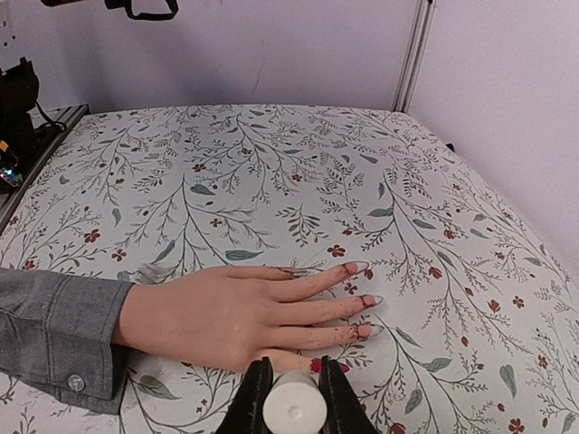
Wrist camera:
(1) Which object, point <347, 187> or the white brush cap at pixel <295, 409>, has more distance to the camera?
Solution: Point <347, 187>, it's more distant.
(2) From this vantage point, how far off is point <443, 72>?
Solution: Estimated at 55.2 centimeters.
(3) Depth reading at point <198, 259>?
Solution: 26.9 centimeters from the camera.
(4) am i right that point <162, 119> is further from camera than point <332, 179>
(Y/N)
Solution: Y
